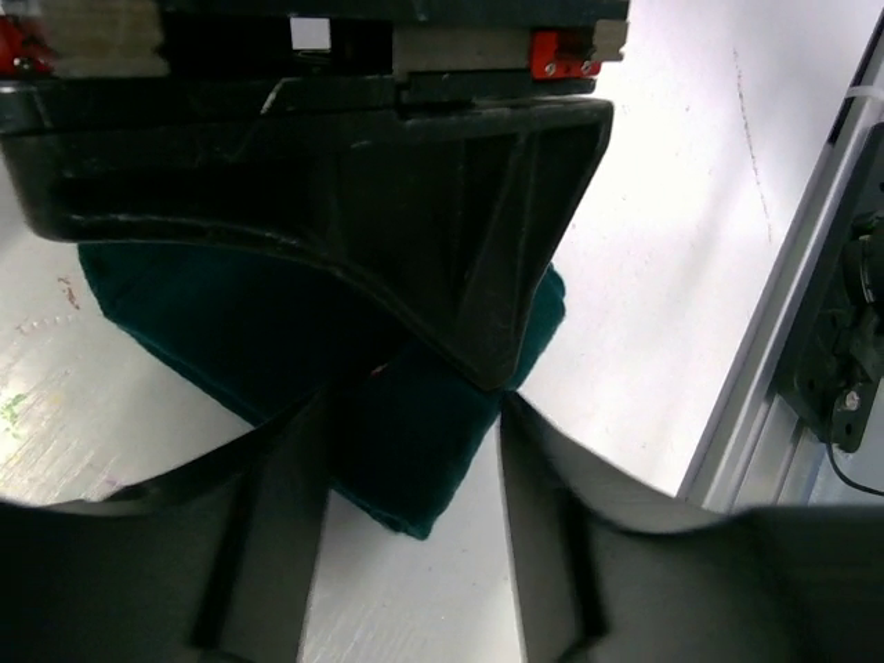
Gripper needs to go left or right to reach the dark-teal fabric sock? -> Left!
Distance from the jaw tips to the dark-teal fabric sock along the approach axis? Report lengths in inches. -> It's 0.3 inches.
